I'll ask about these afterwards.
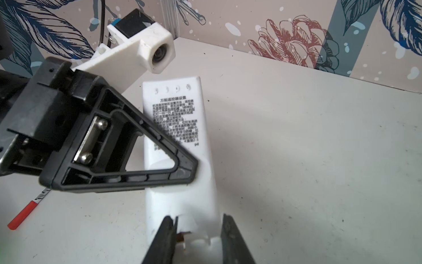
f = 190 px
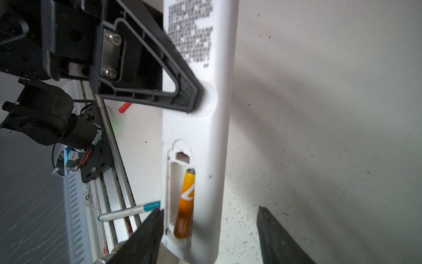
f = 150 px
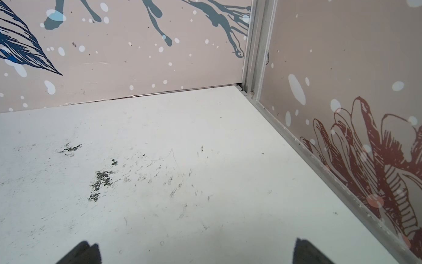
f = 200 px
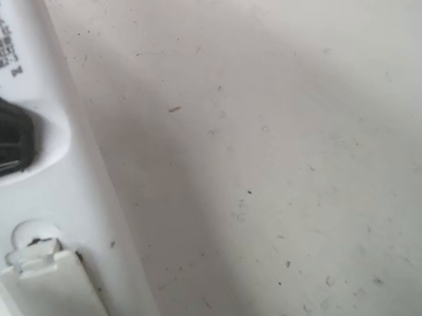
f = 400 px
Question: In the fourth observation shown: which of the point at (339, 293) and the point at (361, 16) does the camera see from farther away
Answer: the point at (361, 16)

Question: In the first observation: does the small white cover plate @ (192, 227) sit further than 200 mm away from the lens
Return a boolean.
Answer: false

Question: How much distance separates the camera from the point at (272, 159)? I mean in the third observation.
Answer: 309 mm

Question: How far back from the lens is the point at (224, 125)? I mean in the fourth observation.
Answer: 254 mm

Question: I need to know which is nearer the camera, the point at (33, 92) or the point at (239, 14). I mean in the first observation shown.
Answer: the point at (33, 92)

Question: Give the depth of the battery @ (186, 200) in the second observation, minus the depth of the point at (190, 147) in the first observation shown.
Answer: -40 mm

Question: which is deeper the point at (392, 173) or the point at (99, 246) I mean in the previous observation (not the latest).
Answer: the point at (392, 173)

